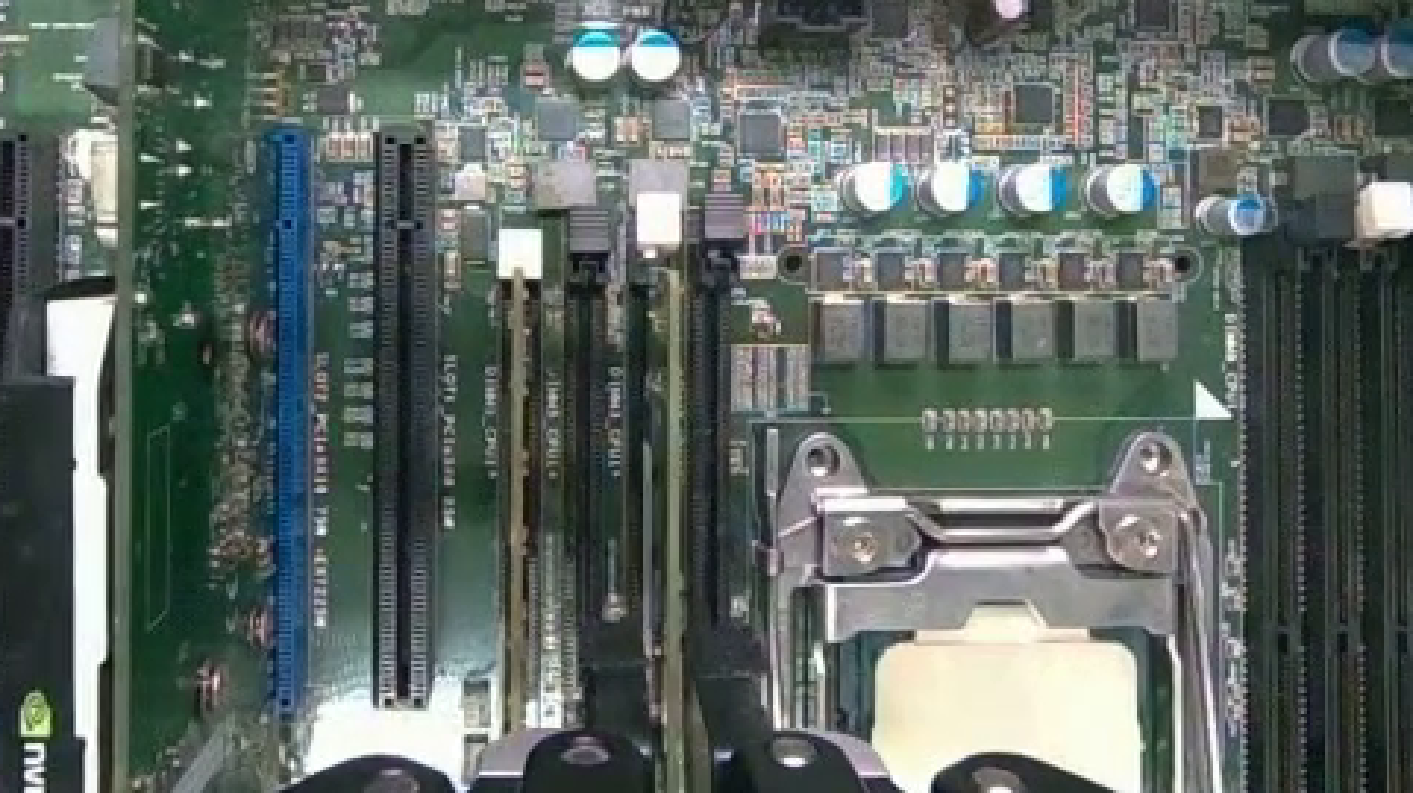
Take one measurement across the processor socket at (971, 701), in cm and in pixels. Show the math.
Actual size ≈ 4.2 cm
Endpoints: (876, 701), (1138, 701)
Size in pixels = 1138 − 876 = 262 px
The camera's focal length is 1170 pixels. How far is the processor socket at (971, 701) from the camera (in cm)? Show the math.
Depth = focal length × actual size / size in pixels = 1170 × 4.2 / 262 = 18.8 cm
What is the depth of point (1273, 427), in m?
0.191
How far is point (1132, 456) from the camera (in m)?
0.191
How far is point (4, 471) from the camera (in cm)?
11.9
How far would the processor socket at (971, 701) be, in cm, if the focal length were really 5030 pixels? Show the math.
Depth = focal length × actual size / size in pixels = 5030 × 4.2 / 262 = 80.6 cm
